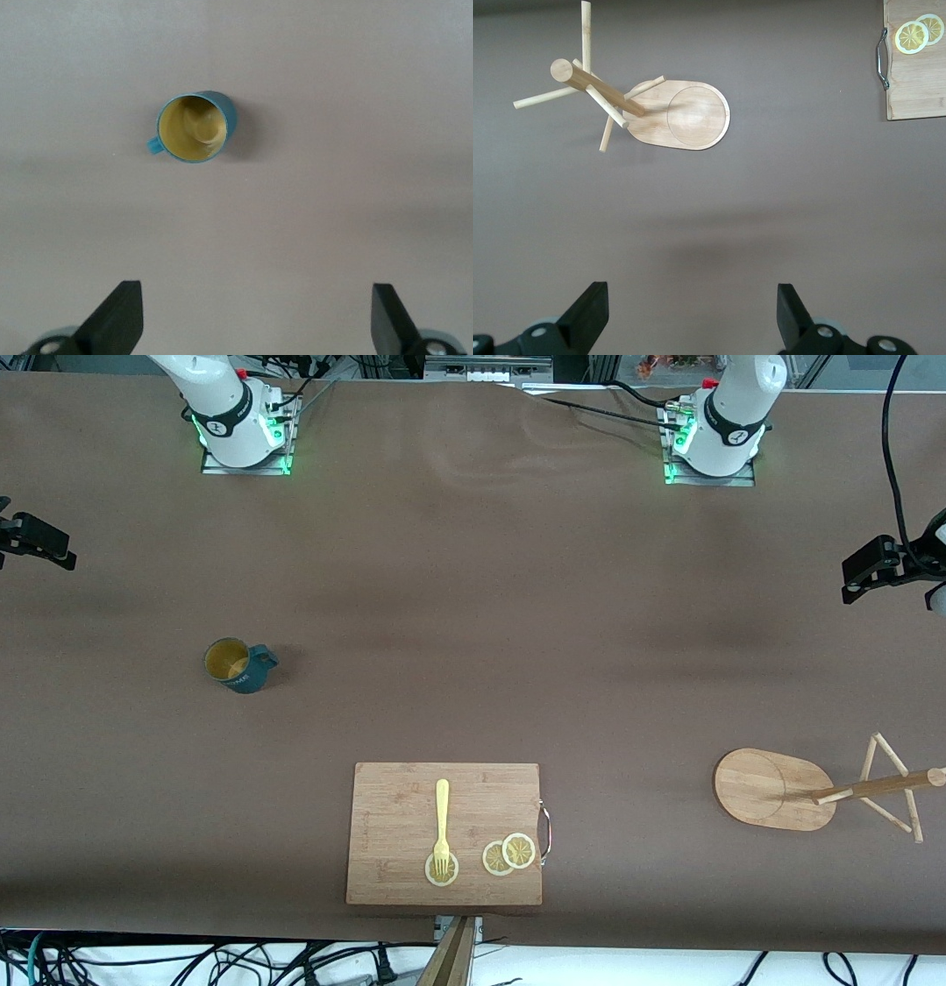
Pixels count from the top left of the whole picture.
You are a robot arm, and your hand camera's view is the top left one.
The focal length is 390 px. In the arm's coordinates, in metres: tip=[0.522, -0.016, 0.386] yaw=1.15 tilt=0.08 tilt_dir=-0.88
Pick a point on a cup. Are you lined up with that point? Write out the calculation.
Cup: pixel (197, 127)
Where the gripper would land: (286, 140)
Offset right in the image ≈ -0.124 m
Offset up in the image ≈ 0.019 m
Image right, in the arm's axes = (cos(yaw), sin(yaw)) = (cos(1.15), sin(1.15)) = (0.408, 0.913)
Image up, in the arm's axes = (-sin(yaw), cos(yaw)) = (-0.913, 0.408)
Move = offset right × image right + offset up × image up = -0.124 × (0.408, 0.913) + 0.019 × (-0.913, 0.408) = (-0.068, -0.105) m
Target = tip + move = (0.522, -0.016) + (-0.068, -0.105) = (0.454, -0.121) m
Distance to move = √((-0.068)² + (-0.105)²) = 0.125 m
Lined up (within 0.02 m)? 0.125 ≥ 0.02, so no
